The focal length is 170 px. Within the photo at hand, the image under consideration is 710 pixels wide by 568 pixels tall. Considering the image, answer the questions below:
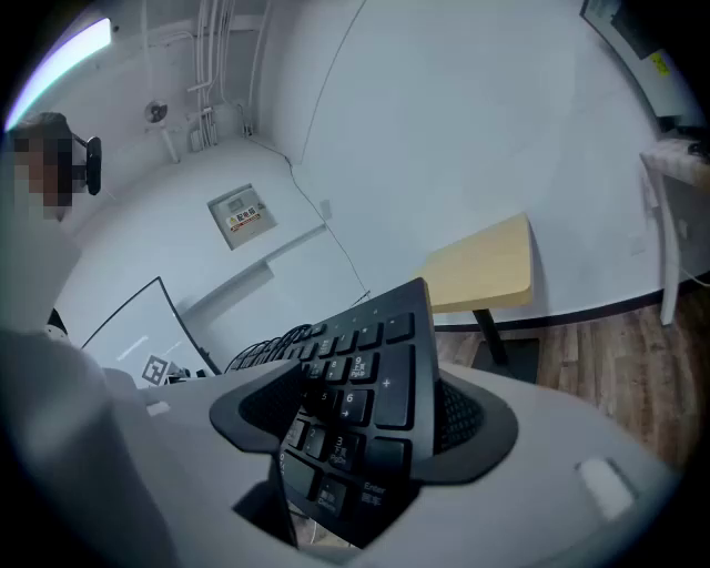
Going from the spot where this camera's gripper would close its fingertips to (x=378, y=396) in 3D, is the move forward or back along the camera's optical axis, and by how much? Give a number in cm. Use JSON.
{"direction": "back", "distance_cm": 3.1}

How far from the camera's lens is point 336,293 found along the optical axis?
1540 mm

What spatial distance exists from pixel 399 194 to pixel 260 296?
132.0 centimetres

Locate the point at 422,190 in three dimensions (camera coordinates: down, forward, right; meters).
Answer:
(-0.511, 0.842, 0.373)

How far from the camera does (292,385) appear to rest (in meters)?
0.093

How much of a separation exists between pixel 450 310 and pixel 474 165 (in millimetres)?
695

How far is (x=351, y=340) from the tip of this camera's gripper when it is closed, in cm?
1.4

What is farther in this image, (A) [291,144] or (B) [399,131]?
(A) [291,144]

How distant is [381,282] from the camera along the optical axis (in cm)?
155.4

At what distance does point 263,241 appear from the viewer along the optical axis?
1.364 meters

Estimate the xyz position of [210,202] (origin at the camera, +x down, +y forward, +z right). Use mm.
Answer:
(-751, 1217, -1397)

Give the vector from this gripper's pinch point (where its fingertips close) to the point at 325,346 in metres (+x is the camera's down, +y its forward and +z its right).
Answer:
(-0.005, 0.010, -0.015)

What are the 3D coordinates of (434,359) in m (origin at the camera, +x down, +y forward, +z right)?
(0.041, 0.078, 0.041)

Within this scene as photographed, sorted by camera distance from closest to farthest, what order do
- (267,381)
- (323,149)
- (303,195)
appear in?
1. (267,381)
2. (323,149)
3. (303,195)

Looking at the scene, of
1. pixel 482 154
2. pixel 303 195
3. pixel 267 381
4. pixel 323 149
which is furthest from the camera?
pixel 303 195

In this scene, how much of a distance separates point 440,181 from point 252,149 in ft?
6.926

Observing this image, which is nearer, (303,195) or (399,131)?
(399,131)

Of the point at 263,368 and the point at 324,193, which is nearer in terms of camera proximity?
the point at 263,368

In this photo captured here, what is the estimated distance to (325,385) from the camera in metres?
0.101

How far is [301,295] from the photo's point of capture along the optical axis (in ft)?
4.681

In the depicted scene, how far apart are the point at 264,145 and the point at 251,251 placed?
142.6 cm

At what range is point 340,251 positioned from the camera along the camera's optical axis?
1.634m

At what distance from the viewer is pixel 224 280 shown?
1148 millimetres

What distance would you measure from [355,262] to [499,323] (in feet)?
4.339

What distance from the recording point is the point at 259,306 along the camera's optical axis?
128.3cm

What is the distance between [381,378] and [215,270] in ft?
5.151

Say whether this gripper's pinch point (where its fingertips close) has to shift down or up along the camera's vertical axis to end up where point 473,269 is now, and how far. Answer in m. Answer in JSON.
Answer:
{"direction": "up", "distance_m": 0.091}
